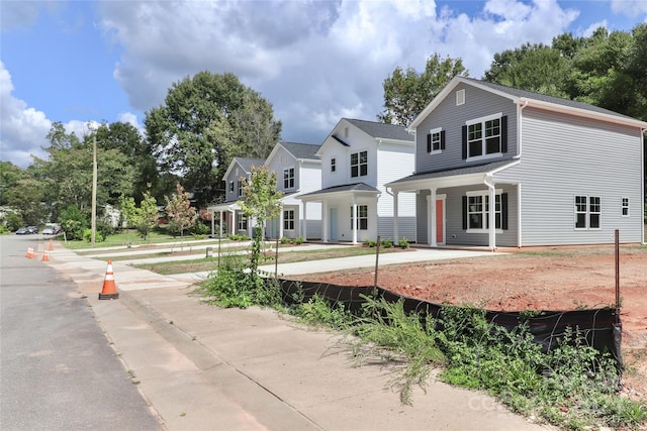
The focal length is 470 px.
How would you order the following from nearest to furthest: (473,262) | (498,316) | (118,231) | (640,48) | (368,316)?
(498,316), (368,316), (473,262), (640,48), (118,231)

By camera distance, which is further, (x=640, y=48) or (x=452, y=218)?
(x=640, y=48)

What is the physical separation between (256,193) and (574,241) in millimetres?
16421

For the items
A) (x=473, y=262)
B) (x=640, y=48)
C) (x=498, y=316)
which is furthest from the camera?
(x=640, y=48)

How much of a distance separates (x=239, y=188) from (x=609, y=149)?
2843 centimetres

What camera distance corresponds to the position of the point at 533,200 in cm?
1959

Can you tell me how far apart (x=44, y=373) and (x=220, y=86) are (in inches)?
2098

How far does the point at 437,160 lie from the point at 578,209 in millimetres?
6695

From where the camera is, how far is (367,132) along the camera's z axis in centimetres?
2719

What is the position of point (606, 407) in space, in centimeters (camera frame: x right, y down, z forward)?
(216, 147, 362)

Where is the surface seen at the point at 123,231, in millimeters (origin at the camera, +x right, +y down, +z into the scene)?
(-24744, 2005, 58625)

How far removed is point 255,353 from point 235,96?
5354cm

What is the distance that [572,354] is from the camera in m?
4.23

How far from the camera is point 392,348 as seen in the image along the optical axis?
578cm

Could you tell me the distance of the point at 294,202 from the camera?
34031 millimetres

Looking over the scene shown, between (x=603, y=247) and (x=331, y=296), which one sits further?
(x=603, y=247)

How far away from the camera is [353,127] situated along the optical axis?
28.6 metres

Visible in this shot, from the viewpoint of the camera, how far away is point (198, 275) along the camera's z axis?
14750mm

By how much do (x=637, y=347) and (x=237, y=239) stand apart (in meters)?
31.7

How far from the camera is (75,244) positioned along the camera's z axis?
38875 millimetres

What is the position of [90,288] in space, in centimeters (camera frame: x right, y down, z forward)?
(-650, 203, 1319)

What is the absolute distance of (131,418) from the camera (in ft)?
13.8

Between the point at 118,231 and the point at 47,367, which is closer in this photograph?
the point at 47,367
